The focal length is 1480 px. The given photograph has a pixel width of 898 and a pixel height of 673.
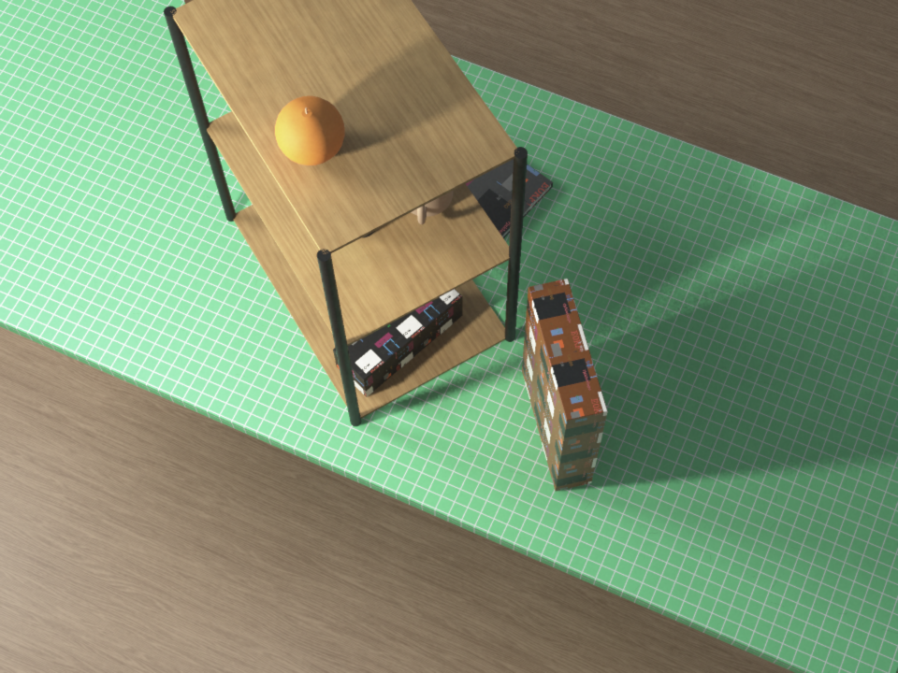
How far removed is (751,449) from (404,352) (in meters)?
0.543

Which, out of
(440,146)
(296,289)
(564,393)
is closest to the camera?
(440,146)

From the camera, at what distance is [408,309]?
79.72 inches

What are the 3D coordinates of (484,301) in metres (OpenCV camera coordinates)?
(0.055, -0.055, 2.327)

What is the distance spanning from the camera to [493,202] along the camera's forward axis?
239.0 centimetres

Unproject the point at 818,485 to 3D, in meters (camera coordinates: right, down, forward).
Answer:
(0.551, 0.222, 2.199)

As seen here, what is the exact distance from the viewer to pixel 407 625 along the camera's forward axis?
3041 mm

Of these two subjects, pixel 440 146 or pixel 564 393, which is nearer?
pixel 440 146

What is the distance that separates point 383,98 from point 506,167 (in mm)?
594

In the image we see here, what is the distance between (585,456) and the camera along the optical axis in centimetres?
208.7

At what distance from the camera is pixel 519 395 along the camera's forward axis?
2.265 m

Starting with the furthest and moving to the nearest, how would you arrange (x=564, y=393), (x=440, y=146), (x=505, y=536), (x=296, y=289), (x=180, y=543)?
(x=180, y=543)
(x=296, y=289)
(x=505, y=536)
(x=564, y=393)
(x=440, y=146)

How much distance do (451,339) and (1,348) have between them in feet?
4.698

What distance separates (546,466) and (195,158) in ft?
2.579

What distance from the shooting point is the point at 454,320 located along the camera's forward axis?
2.303 metres

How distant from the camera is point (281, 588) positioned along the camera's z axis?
3.077 meters

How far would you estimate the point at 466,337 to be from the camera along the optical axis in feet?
7.550

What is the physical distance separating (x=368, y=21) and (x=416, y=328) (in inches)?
20.44

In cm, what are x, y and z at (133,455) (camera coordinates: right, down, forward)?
(-68.5, 25.9, 320.5)

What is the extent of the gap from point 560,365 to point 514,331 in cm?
30.8

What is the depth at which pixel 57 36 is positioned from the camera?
100.71 inches

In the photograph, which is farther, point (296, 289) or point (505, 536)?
point (296, 289)
